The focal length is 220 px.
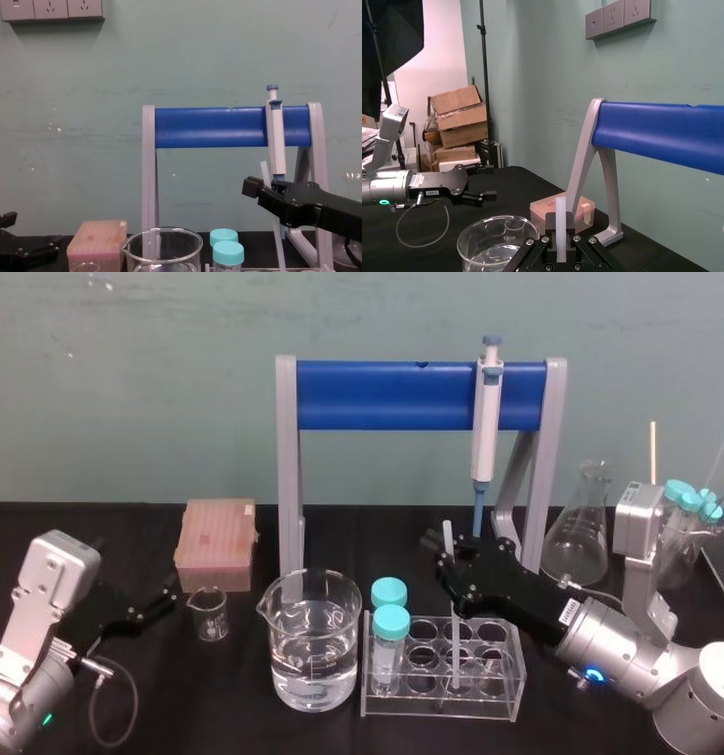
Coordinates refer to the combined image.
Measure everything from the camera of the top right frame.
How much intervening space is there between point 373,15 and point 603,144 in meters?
1.25

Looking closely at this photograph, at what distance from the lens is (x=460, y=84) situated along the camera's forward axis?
8.143 feet

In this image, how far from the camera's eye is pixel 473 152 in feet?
5.71

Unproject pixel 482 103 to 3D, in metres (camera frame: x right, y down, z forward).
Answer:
(-0.510, -0.290, 1.815)

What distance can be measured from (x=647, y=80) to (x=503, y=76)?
1.15 meters

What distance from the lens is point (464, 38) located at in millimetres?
2383

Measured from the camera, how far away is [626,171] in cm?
78.9

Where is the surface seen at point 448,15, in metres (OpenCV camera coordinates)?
(-1.013, -1.294, 2.304)

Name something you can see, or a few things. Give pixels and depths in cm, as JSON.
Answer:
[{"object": "translucent white rod", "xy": [561, 226], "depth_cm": 15.1}]

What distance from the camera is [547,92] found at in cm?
116.4

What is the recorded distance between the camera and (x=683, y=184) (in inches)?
24.73

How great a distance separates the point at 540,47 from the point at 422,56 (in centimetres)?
169.2

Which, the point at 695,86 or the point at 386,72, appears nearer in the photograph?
the point at 695,86

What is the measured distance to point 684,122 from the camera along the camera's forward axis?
0.804ft

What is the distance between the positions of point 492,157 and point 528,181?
59.9 centimetres

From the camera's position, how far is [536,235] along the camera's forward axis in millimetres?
278

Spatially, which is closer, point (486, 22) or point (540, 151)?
point (540, 151)

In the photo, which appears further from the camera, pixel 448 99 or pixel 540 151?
pixel 448 99
